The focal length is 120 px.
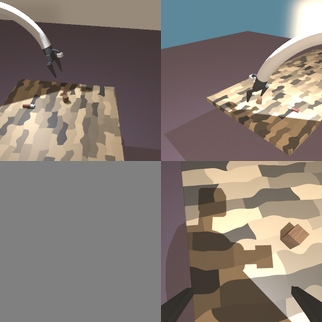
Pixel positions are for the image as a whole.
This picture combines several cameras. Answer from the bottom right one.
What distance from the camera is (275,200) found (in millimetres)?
266

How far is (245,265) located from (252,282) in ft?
0.103

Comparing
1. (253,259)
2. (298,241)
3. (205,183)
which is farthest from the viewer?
(205,183)

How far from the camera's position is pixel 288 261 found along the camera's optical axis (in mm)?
228

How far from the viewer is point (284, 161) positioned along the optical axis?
0.988ft

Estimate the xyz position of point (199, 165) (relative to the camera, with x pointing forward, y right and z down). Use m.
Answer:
(0.281, -0.098, -0.178)

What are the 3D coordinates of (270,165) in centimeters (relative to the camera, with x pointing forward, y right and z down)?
(29.4, 7.1, -18.6)

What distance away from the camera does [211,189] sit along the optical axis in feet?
0.864

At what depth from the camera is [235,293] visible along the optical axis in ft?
0.678

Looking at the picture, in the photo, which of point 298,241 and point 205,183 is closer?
point 298,241

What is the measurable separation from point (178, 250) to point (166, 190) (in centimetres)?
59.6

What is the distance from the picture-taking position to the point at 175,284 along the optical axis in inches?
35.25

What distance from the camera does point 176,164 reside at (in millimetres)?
1210

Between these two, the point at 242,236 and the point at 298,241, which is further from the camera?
the point at 242,236

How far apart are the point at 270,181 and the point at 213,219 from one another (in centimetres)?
16.1

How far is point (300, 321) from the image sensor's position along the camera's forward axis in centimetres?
20.0

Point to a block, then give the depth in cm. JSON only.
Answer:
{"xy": [294, 237], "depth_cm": 20.4}

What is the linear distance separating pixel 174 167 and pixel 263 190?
52.21 inches
